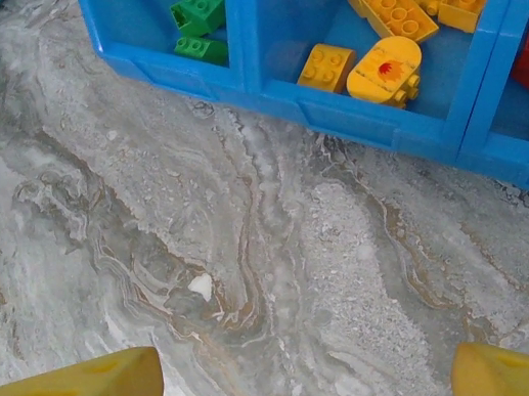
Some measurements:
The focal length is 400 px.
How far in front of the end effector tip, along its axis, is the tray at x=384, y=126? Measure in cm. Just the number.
19.1
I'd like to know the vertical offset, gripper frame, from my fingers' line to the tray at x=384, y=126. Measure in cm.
1.2 up
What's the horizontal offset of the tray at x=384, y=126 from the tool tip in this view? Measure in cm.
5.3 right
